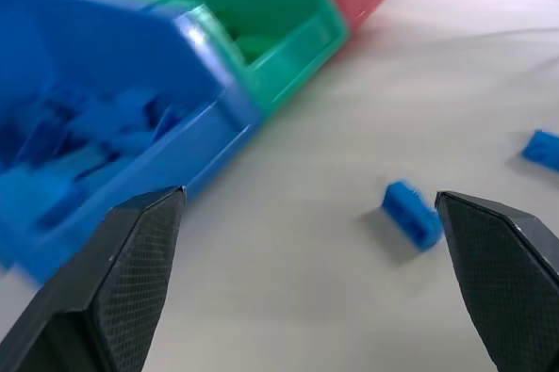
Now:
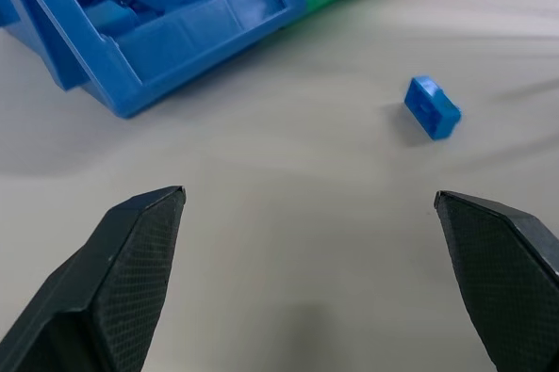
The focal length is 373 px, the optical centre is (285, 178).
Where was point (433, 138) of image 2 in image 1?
[420, 248]
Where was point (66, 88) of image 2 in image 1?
[6, 269]
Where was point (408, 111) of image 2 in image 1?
[388, 216]
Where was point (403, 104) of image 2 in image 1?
[382, 208]
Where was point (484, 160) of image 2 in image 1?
hidden
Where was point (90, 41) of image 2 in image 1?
[30, 242]
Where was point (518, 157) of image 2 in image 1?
hidden
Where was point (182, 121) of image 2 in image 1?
hidden
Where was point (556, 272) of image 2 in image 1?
on the gripper
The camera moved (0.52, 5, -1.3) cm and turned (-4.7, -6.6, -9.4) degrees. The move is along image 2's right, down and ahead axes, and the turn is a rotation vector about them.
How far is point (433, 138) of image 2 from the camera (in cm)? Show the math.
Same point in image 1: (420, 248)
Lens distortion: small
Corrected for the turn = (420, 248) rotated by (4.7, 6.6, 9.4) degrees = (457, 245)
Parallax in y = 245 − 138 = 107 px
Pixels from centre = 245 − 178 = 67 px
Depth = (focal length × move down − pixels from centre × move ahead) / parallax = (373 × 5 − 67 × (-1.3)) / 107 = (1865 − (-87.1)) / 107 = 1952.1 / 107 = 18.2 cm
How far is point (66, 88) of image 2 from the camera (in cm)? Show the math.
Same point in image 1: (6, 269)
Lens distortion: too large to triangulate
Depth ≈ 17.7 cm
